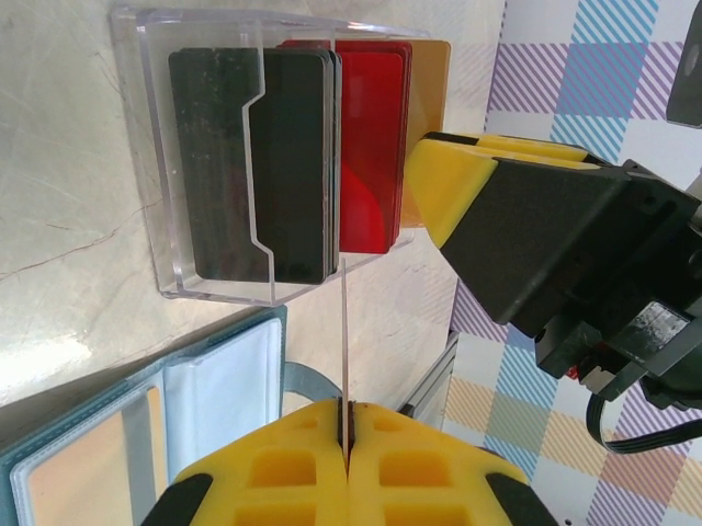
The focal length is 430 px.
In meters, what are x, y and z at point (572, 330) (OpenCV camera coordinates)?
(0.074, 0.022, 0.140)

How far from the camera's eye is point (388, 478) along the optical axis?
0.217 ft

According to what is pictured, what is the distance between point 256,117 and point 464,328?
2.083 feet

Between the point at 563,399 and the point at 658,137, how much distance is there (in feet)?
1.295

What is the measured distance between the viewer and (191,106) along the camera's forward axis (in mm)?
154

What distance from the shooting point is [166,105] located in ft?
0.523

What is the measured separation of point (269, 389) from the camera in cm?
25.2

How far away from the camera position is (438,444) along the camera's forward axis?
0.230ft

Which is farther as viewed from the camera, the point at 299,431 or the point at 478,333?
the point at 478,333

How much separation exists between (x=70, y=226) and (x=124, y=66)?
0.056 metres

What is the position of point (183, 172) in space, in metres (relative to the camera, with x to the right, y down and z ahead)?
(-0.063, -0.036, 0.167)

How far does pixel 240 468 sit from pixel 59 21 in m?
0.135

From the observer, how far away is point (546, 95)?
585 mm

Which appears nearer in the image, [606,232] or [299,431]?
[299,431]

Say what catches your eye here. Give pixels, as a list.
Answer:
- clear plastic case (148, 164)

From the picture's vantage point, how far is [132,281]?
0.164m

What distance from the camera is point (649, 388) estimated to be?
161mm

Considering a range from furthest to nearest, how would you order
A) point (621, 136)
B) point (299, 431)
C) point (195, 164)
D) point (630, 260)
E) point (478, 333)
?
1. point (478, 333)
2. point (621, 136)
3. point (195, 164)
4. point (630, 260)
5. point (299, 431)
